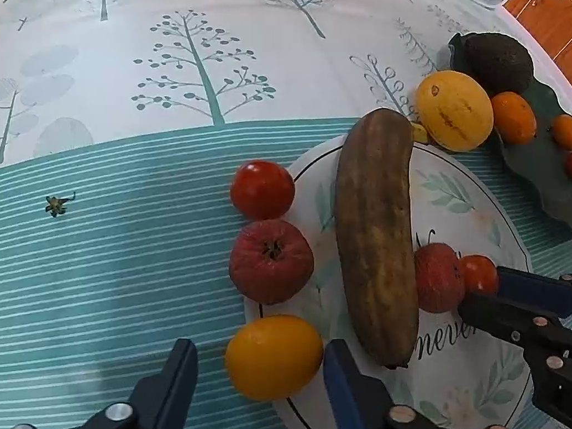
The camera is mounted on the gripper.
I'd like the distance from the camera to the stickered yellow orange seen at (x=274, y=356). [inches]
4.4 in
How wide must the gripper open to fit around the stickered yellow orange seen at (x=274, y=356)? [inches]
1.4 in
